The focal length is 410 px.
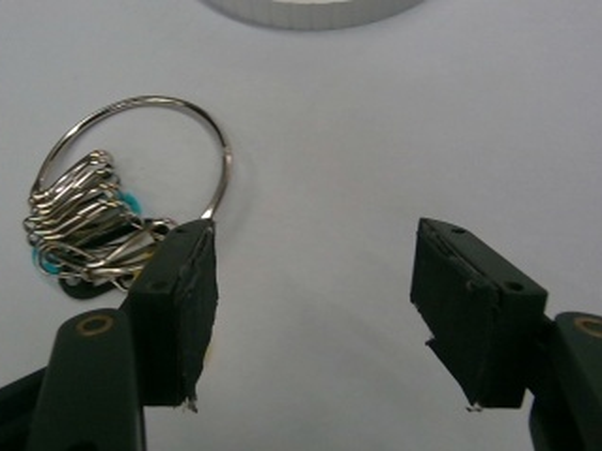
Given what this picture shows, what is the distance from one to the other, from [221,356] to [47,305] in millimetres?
75

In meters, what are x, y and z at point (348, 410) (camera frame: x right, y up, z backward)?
(0.017, -0.066, -0.147)

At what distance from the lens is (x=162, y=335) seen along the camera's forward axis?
0.070 metres

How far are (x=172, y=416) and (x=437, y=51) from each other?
19.8 centimetres

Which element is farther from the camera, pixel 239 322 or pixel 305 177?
pixel 305 177

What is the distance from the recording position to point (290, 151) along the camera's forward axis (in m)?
0.183

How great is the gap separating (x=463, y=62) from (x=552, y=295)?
0.112m

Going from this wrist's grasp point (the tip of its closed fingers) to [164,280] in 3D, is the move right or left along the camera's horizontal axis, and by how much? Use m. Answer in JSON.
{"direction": "left", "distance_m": 0.027}

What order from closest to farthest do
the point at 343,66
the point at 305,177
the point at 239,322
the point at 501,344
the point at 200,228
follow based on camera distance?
the point at 501,344 → the point at 200,228 → the point at 239,322 → the point at 305,177 → the point at 343,66

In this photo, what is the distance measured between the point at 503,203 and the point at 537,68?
7.3cm

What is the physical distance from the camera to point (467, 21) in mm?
206

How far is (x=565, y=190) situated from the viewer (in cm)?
17.4

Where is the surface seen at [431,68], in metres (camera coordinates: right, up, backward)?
(0.062, 0.075, -0.197)

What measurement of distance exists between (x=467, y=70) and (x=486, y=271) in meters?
0.151

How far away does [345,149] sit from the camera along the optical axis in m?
0.183

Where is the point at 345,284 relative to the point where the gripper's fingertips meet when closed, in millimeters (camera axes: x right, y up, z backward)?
(14, -17, -50)

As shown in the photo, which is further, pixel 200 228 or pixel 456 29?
pixel 456 29

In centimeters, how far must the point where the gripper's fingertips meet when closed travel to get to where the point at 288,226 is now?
5.9

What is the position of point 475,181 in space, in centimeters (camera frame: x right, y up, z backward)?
(7.3, 1.9, -17.7)

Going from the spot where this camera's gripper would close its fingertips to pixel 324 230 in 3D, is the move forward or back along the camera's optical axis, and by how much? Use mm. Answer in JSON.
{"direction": "forward", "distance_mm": 58}

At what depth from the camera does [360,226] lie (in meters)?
0.171

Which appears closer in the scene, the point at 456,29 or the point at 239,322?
the point at 239,322

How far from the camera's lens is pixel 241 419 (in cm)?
14.6

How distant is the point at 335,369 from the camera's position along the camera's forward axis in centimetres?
15.2

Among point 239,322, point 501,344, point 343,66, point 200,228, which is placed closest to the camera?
point 501,344

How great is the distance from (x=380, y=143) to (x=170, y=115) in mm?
99

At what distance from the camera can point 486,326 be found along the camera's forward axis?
0.073 meters
